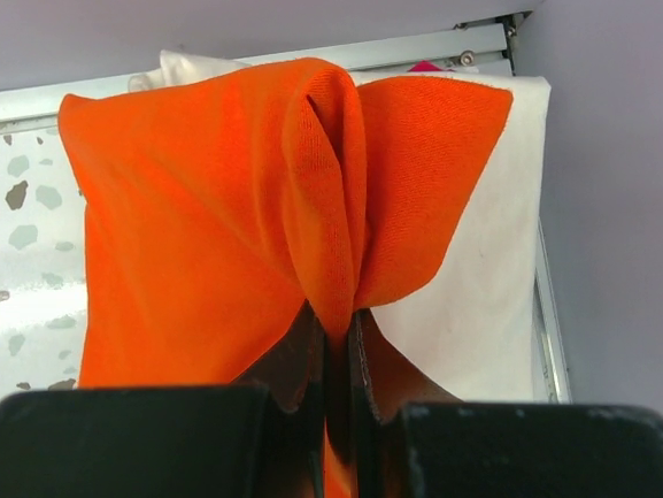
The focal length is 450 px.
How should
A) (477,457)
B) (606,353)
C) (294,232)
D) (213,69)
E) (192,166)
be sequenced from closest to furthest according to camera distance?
(477,457)
(294,232)
(192,166)
(213,69)
(606,353)

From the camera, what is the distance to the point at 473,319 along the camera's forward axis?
281 millimetres

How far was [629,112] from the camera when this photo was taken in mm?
278

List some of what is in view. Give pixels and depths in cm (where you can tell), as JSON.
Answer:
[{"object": "cream-white t-shirt", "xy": [482, 301], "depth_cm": 28.2}, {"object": "orange cloth", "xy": [194, 221], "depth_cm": 17.9}, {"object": "metal rail", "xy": [252, 62]}]

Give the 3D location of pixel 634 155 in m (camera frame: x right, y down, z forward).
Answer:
(0.192, -0.059, 0.279)

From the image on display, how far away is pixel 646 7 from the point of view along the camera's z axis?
0.25 m

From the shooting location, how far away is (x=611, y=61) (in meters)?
0.28

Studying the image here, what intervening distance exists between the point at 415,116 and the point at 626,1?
233 millimetres

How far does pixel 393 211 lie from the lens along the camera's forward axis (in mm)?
128

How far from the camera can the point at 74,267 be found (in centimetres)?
31.1

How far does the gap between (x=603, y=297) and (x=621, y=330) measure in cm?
2.6

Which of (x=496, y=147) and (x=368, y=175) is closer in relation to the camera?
(x=368, y=175)

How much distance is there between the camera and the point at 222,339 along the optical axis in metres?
0.18

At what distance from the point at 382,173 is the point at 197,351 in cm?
11.3

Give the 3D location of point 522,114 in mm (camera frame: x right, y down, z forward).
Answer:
(121, -85, 283)

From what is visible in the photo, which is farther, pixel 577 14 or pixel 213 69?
pixel 577 14

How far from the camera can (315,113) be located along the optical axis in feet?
0.38

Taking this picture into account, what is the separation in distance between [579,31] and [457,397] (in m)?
0.36
